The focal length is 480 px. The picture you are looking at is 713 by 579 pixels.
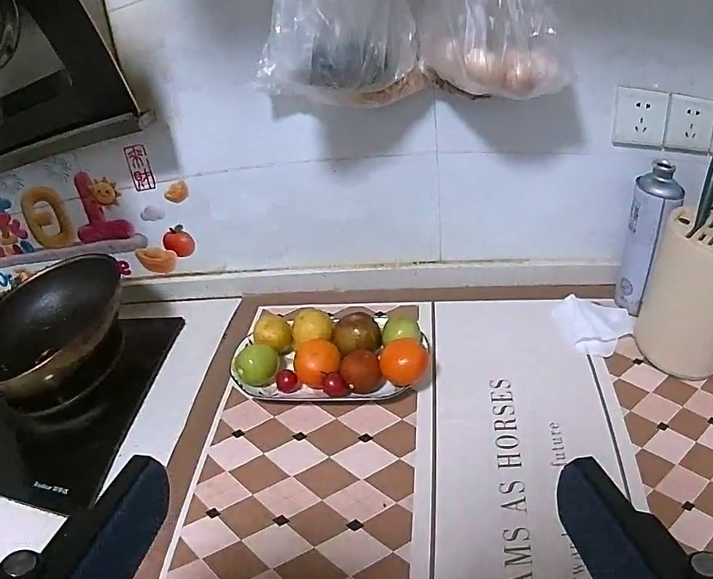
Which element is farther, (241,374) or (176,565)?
(241,374)

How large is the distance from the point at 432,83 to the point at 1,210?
2.785ft

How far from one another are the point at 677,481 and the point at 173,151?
83.1 centimetres

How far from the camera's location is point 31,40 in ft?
1.598

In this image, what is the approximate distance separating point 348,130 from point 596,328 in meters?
0.459

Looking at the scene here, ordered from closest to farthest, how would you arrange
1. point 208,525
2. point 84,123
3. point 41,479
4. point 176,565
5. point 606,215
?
point 176,565
point 208,525
point 41,479
point 84,123
point 606,215

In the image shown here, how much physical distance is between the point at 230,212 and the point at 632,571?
0.756 metres

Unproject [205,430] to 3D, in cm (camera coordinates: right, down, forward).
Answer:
(-20.0, 18.3, 59.5)

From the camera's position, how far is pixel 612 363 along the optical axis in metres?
0.601

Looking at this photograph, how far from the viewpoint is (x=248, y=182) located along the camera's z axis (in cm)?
72.1

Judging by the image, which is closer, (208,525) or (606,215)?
(208,525)

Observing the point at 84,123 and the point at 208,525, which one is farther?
the point at 84,123

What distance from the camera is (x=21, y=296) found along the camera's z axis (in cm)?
70.6

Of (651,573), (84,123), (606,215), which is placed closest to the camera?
(651,573)

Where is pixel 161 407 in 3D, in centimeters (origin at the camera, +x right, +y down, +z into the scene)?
(-28.0, 16.5, 63.7)

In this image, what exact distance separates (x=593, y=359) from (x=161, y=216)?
0.715 meters

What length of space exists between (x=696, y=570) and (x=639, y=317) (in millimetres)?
661

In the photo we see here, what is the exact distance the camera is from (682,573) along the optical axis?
59mm

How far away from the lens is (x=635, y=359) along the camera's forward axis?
60.0 cm

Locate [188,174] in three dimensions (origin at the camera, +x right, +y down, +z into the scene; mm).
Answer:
(-266, -185, 720)

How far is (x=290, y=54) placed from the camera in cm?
47.5

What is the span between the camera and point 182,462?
1.821 feet

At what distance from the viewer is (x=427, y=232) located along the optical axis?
745 millimetres
